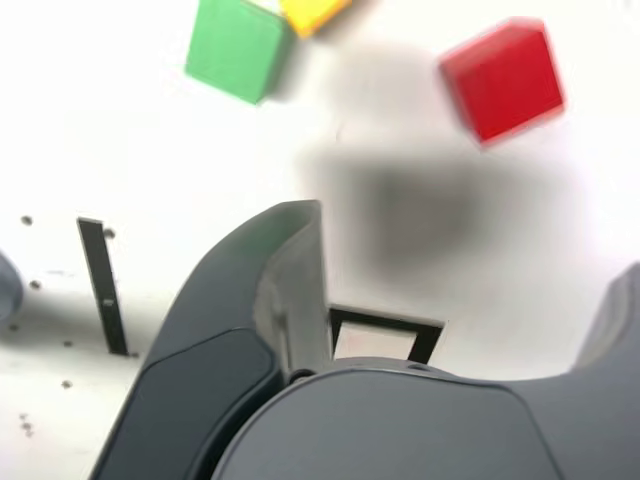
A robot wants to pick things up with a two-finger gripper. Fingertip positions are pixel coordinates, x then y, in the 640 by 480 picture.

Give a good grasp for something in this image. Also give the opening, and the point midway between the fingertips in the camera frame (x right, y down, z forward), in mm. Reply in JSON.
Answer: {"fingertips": [[434, 111], [556, 43]], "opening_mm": 63, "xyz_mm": [90, -83, 200]}

